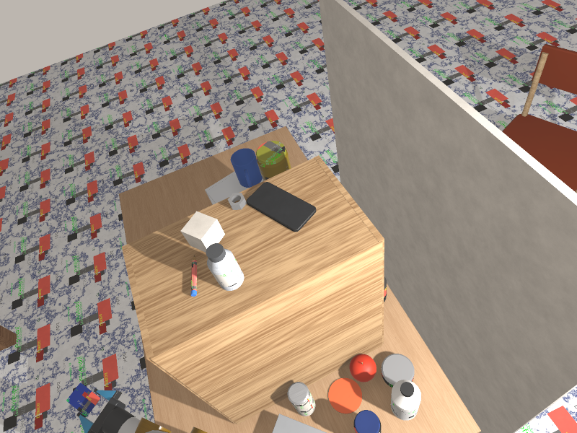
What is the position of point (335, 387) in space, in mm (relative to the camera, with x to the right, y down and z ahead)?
(128, 462, 1107)

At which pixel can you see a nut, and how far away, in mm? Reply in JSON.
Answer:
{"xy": [235, 198], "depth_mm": 861}

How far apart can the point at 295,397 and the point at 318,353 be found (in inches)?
4.66

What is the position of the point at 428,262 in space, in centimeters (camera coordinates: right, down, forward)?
(51.4, 16.8, 149.8)

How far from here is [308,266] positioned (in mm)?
737

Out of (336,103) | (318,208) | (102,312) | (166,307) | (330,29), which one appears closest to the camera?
(166,307)

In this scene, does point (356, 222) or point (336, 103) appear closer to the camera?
point (356, 222)

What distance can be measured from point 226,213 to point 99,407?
179.1 centimetres

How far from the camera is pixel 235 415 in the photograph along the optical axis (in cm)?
104.2

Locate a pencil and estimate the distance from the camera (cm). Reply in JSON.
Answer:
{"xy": [194, 277], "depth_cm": 75.5}

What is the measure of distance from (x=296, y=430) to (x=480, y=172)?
769 millimetres

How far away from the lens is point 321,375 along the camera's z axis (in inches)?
43.74

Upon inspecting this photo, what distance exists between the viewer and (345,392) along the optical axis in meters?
1.09

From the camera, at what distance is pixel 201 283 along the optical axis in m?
0.76

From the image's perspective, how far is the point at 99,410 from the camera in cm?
208.2

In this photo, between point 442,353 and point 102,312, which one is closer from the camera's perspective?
point 442,353

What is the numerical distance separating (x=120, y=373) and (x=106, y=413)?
1.25 metres

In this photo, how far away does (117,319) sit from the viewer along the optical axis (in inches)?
94.03

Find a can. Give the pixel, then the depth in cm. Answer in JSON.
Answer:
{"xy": [301, 398], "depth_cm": 98.2}

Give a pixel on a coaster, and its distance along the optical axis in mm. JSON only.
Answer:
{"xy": [345, 395], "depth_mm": 1090}

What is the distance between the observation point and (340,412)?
1.07 meters
